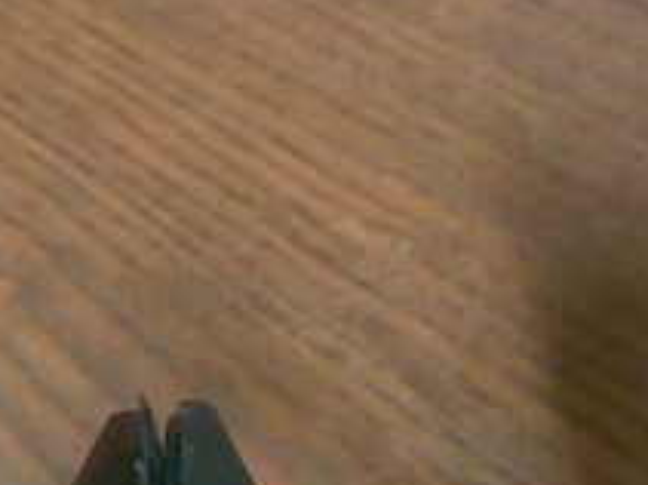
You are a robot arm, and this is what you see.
i need the depth for the spot at <532, 268>
In metres, please.
Approx. 0.216m.
What's the depth to the spot at <578, 145>, in metres?
Approx. 0.223m.
Find the depth of the spot at <164, 385>. In metres, please.
Approx. 0.215m.
For the log: distance between the spot at <164, 385> and the spot at <311, 158>, in metres?
Approx. 0.060m.
depth from camera for the spot at <311, 158>
In metres, please.
Approx. 0.229m.
Please report the distance between the lens and the spot at <145, 468>. In metres, please.
Approx. 0.080m.
Distance of the spot at <643, 225> from the lens, in metres?
Approx. 0.216m.
